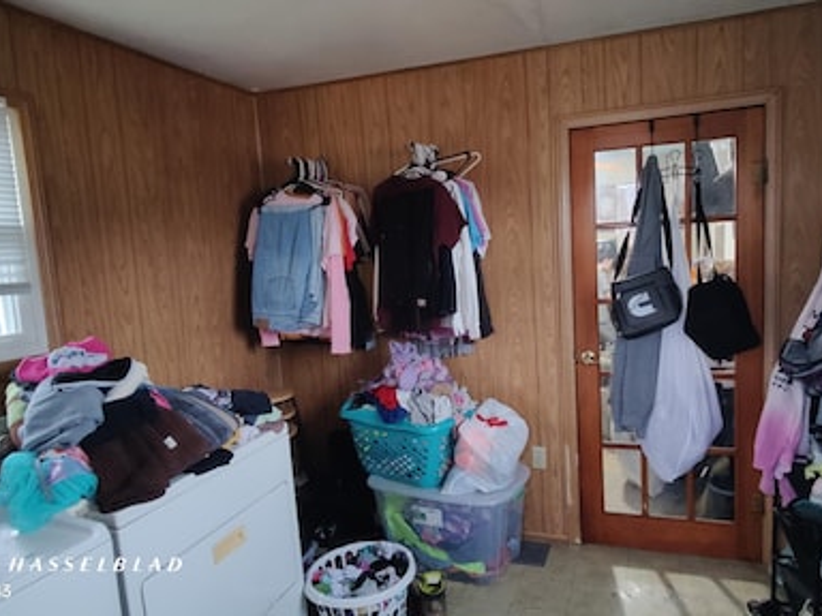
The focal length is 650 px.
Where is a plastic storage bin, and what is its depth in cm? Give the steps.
Location: (454, 527)
Endpoints: (377, 512), (521, 540)
Size in the image = sqrt((521 - 377)^2 + (540 - 512)^2) = 147 px
Actual size: about 64.7 cm
Distance from the camera = focal length * actual size / size in the image = 650 * 64.7 / 147 = 286.1 cm
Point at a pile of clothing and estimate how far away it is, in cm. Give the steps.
Location: (110, 433)
Endpoints: (5, 458), (275, 409)
Size in the image = sqrt((275 - 5)^2 + (458 - 409)^2) = 274 px
Actual size: about 80.2 cm
Distance from the camera = focal length * actual size / size in the image = 650 * 80.2 / 274 = 190.3 cm
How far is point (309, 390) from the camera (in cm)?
354.8
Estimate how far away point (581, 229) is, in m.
2.973
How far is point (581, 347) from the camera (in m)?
3.051
